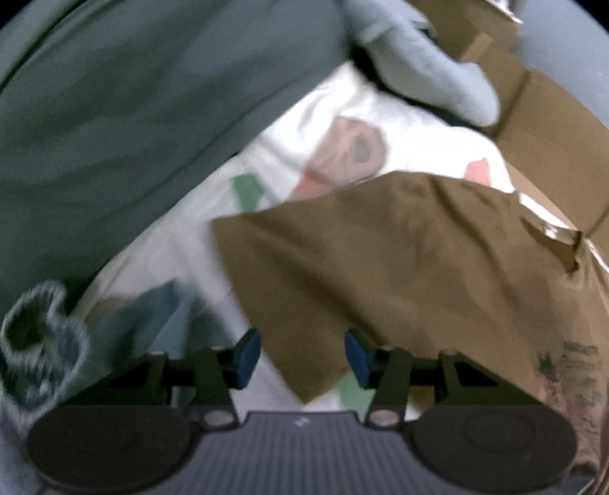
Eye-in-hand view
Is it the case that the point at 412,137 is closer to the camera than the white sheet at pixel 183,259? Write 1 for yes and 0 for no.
0
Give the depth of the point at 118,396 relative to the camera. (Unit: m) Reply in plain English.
The distance from the camera to the point at 118,396 is 0.056 meters.
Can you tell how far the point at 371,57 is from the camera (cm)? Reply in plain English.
The distance from the camera to the point at 371,57 is 28.1 centimeters.
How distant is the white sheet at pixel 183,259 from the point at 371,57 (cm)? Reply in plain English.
Between the point at 371,57 and the white sheet at pixel 183,259, the distance is 33.2 centimeters.
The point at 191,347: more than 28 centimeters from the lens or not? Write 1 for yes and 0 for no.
0
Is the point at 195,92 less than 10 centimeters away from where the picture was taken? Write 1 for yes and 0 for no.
0
